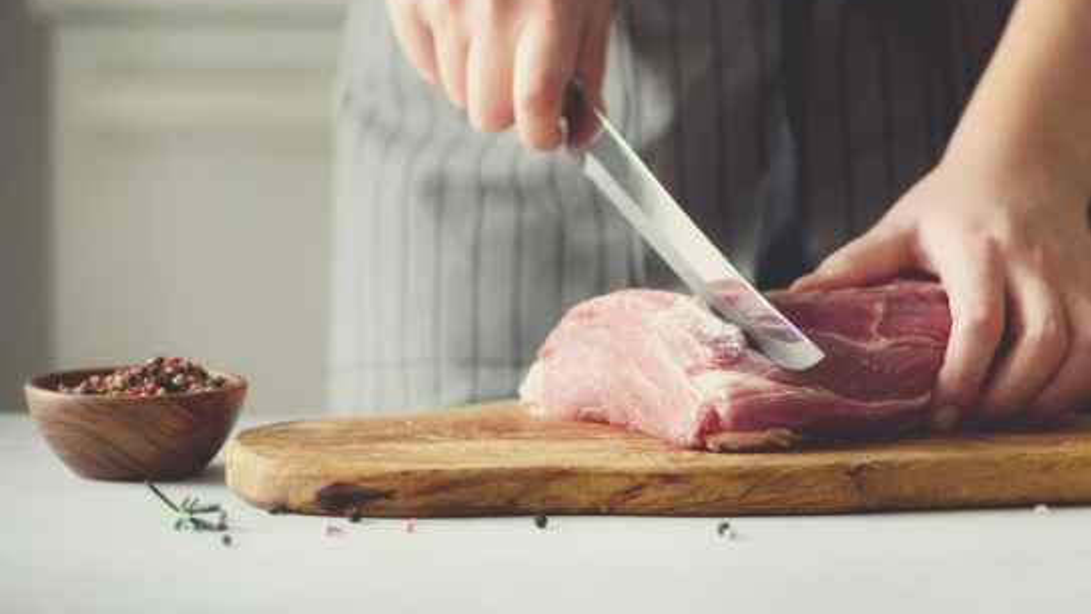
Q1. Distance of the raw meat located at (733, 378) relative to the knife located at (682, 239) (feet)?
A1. 0.3

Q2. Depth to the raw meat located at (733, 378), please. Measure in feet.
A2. 4.2

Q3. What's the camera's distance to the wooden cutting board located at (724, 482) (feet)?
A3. 4.0

